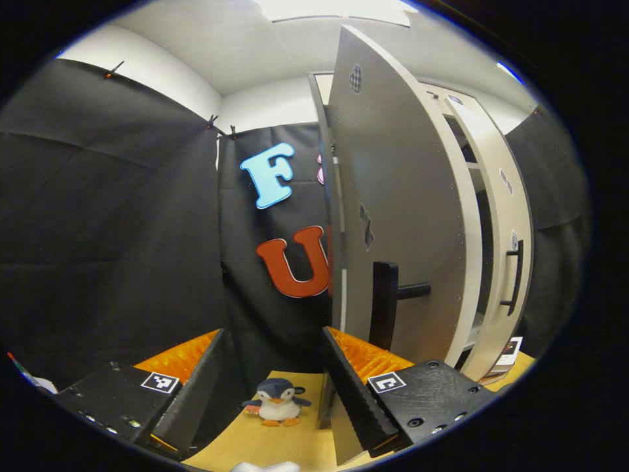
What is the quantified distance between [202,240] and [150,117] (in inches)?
24.22

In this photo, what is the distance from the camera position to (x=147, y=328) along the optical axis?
0.45 meters

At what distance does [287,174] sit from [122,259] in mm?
787

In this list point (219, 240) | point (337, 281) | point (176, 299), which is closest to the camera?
point (337, 281)

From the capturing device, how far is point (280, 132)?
0.96 meters

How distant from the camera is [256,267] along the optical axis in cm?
94.3

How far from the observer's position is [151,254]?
52.0 centimetres

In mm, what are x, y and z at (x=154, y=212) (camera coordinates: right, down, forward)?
(-512, -91, 541)

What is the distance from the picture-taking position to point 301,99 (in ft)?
4.49

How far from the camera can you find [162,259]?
0.56 meters

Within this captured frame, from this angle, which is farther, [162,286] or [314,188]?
[314,188]

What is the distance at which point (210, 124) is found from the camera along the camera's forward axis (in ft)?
2.69

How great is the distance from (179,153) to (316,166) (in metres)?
0.60

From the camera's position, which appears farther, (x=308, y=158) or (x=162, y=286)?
(x=308, y=158)

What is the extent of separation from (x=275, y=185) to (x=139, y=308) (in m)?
0.80

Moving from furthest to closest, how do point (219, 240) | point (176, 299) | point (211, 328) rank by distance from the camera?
point (219, 240) > point (211, 328) > point (176, 299)

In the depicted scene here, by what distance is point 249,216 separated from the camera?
950mm

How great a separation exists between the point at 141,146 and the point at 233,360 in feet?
3.73

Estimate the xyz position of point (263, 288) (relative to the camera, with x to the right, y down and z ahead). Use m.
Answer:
(-0.236, 0.278, 0.945)

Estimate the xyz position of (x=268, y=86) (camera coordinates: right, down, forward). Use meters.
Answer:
(-0.324, -1.514, 1.397)

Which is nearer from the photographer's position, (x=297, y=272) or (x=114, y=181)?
(x=114, y=181)

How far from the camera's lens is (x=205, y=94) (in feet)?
3.89

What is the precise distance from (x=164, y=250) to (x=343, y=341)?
68.7cm
